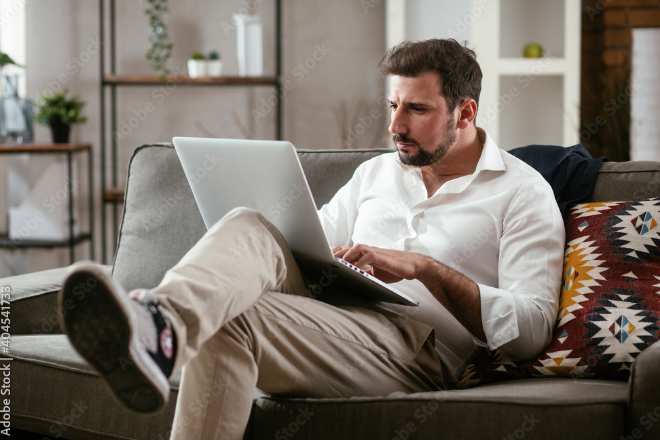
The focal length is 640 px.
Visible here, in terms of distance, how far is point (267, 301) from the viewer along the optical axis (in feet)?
3.72

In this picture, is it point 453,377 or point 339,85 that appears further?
point 339,85

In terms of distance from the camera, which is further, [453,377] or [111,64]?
[111,64]

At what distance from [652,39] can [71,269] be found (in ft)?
5.10

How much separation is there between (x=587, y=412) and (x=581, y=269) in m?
0.40

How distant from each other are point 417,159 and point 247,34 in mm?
1643

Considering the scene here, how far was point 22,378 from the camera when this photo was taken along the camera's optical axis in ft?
4.51

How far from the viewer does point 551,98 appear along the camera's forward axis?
2873 millimetres

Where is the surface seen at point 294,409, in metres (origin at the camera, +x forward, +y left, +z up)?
(1.14, 0.06, -0.34)

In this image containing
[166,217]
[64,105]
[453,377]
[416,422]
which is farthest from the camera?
[64,105]

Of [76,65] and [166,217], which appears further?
[76,65]

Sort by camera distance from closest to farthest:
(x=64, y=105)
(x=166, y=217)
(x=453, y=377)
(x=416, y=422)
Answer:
(x=416, y=422)
(x=453, y=377)
(x=166, y=217)
(x=64, y=105)

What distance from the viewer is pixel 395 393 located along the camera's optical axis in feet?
3.77

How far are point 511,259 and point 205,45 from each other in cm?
224

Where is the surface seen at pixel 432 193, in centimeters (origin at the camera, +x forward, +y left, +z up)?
(159, -26, 7)

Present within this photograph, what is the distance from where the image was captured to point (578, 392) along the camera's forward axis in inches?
41.8

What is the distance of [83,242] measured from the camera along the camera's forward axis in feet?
10.4

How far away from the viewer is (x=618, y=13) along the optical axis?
2972 mm

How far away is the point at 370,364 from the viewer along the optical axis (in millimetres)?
1228

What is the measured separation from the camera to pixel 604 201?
1.50 m

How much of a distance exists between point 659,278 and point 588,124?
1.89 meters

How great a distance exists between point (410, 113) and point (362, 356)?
2.07 feet

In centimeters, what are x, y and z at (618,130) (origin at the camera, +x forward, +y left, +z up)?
(277, -125, 39)
